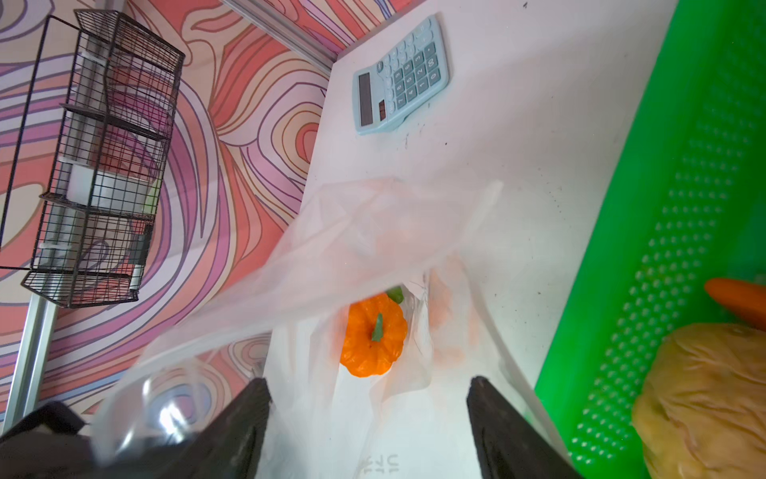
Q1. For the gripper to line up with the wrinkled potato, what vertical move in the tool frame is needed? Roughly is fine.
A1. 43 millimeters down.

